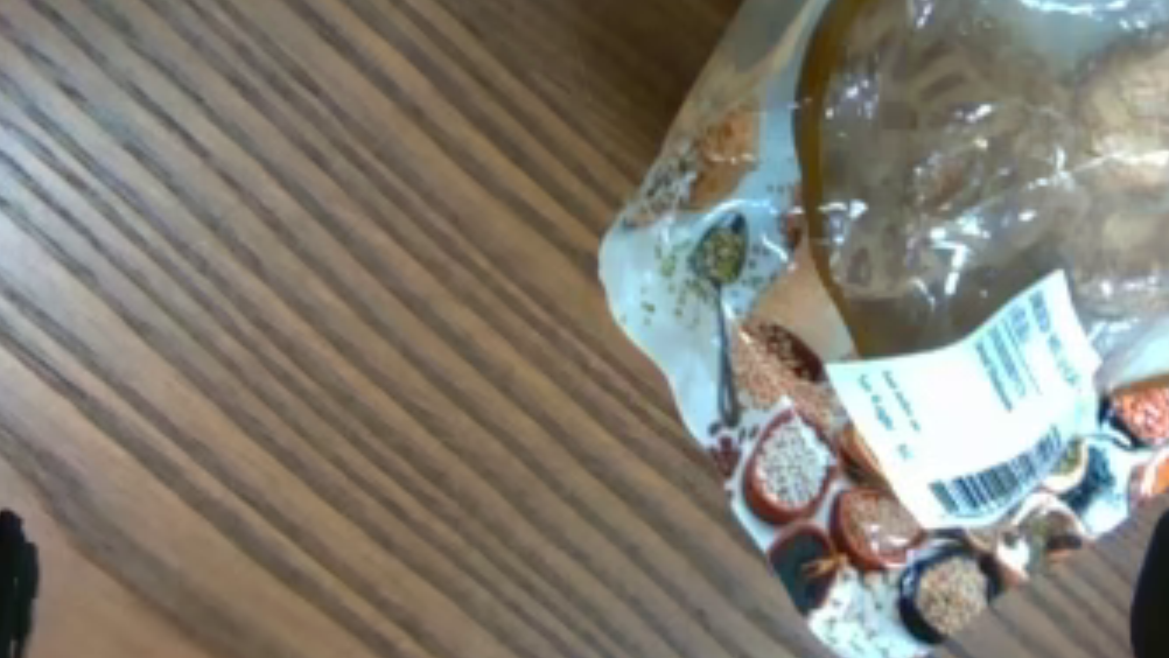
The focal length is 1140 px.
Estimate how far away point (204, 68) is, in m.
0.19
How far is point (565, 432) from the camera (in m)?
0.20
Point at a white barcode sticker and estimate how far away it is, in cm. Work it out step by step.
Location: (971, 411)
Edges: (878, 457), (1098, 366)
Size in the image = sqrt((1098 - 878)**2 + (457 - 366)**2) = 238 px
True size ~ 3.8 cm
Depth = focal length * true size / size in the image = 1140 * 3.8 / 238 = 18.2 cm
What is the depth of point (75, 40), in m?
0.19
